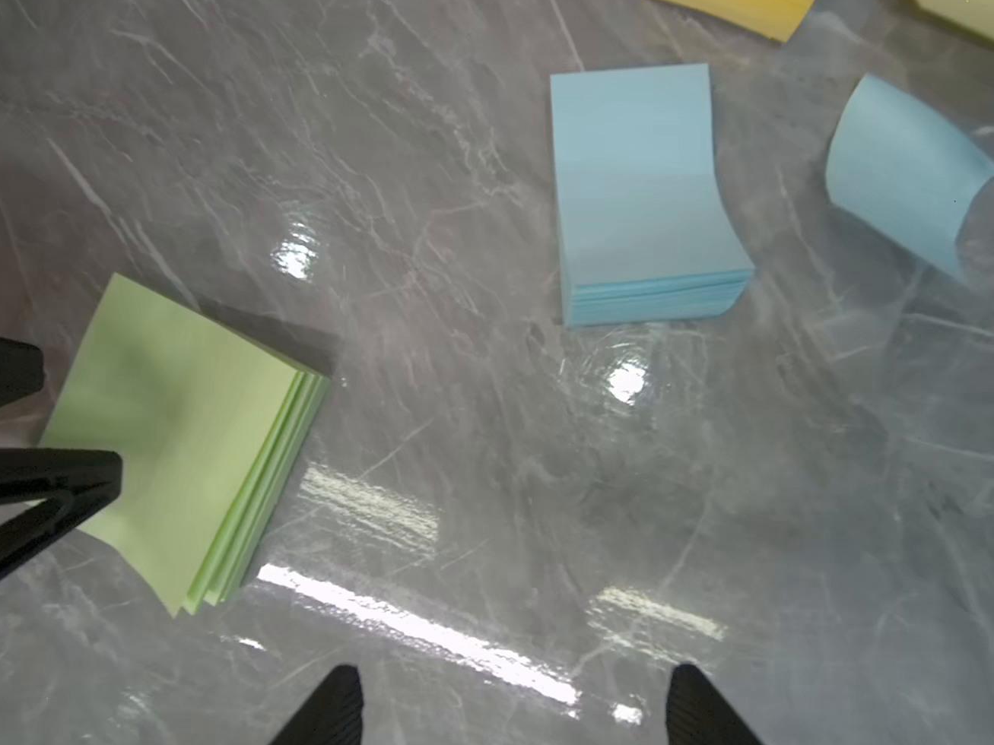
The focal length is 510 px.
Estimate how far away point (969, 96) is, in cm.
17.4
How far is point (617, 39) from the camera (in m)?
0.175
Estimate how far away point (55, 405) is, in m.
0.169
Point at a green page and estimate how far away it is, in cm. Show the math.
Position in the image: (173, 394)
Edge pixels: (99, 538), (209, 321)
Size in the image = √((209 - 99)² + (538 - 321)²) = 243 px
True size ≈ 7.6 cm
Distance from the camera = focal length · true size / size in the image = 510 · 7.6 / 243 = 16.0 cm
